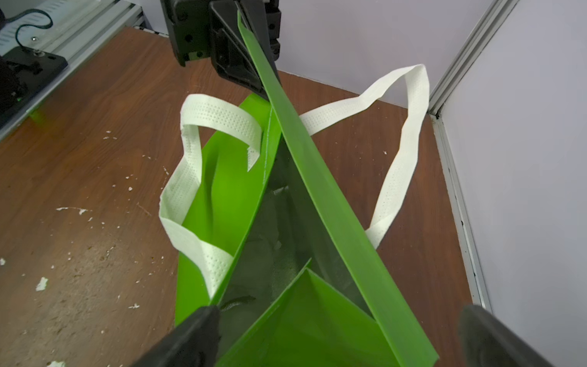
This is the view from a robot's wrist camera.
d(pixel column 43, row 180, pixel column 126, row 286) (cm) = 18.5
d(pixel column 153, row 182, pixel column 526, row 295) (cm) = 55.3
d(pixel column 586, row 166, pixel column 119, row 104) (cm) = 68.9
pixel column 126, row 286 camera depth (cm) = 33.9
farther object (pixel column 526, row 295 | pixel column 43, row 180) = pixel column 43, row 180
